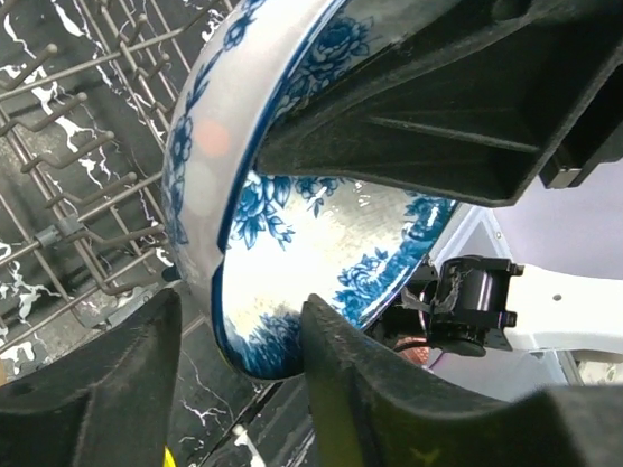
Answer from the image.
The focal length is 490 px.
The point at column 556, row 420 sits 1.4 in from the camera.
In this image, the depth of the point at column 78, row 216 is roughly 13.0 in.
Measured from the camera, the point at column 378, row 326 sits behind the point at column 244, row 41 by 17.1 in.
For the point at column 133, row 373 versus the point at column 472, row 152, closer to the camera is the point at column 133, row 373.
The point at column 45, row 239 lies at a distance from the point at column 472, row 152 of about 10.9 in.
